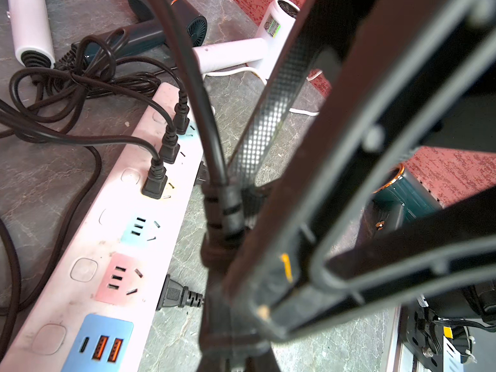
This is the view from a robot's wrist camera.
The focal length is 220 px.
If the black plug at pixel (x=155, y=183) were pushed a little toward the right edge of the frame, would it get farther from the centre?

no

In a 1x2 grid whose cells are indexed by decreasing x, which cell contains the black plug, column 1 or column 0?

column 1

